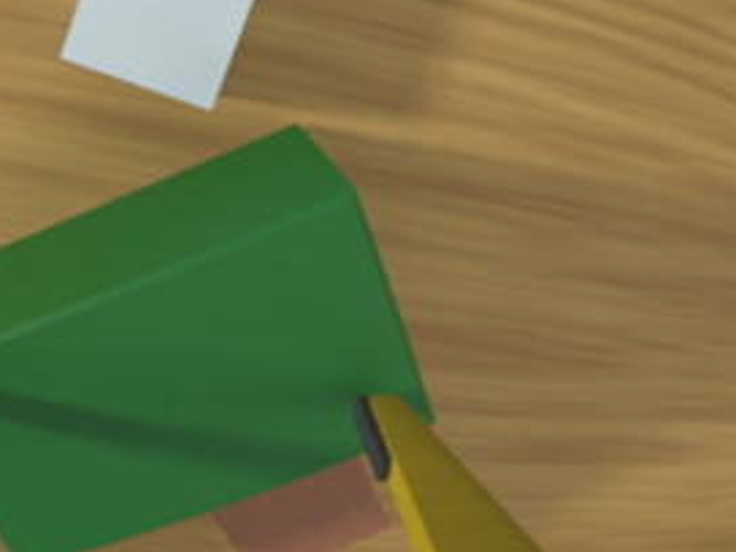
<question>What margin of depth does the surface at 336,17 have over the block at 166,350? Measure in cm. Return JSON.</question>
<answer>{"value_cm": 3.9}</answer>
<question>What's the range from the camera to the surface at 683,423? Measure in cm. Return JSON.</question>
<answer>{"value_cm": 23.4}</answer>
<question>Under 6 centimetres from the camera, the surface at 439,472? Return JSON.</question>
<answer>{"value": false}</answer>
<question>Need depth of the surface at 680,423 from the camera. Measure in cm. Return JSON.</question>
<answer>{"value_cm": 23.4}</answer>
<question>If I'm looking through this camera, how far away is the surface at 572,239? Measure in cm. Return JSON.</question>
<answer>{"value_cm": 19.7}</answer>
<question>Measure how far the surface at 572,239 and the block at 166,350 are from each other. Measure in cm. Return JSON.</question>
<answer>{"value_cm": 11.4}</answer>
